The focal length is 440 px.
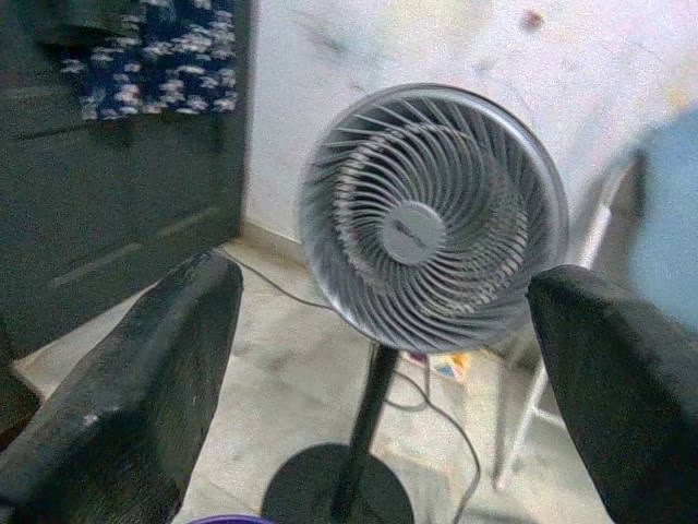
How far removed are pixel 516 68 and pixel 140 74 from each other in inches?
32.35

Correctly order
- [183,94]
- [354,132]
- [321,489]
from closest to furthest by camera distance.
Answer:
[354,132]
[321,489]
[183,94]

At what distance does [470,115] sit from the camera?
0.392m

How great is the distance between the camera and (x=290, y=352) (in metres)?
1.143

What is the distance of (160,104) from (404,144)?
0.790 metres

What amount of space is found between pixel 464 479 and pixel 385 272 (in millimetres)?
681

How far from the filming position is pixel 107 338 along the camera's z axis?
0.220 ft

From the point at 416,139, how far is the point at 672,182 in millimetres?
686

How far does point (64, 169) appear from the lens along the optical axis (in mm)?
914

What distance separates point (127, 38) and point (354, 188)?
71.1 centimetres

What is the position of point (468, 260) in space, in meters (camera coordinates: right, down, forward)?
(0.115, 0.002, 0.421)

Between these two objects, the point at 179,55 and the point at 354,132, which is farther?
the point at 179,55

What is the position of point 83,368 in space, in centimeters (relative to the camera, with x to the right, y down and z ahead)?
(-3.6, 1.5, 6.1)

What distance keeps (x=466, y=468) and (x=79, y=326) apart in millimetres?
962

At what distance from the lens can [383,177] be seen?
0.430 m

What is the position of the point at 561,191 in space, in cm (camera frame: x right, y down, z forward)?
(18.7, -5.8, 38.6)

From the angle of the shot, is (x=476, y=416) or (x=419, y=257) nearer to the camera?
(x=419, y=257)

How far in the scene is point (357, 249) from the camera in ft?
1.545

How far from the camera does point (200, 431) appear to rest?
0.261ft

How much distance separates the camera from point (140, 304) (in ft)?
0.245

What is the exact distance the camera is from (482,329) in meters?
0.427

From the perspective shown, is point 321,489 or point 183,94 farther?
point 183,94

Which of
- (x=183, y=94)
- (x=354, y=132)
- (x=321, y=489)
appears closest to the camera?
(x=354, y=132)
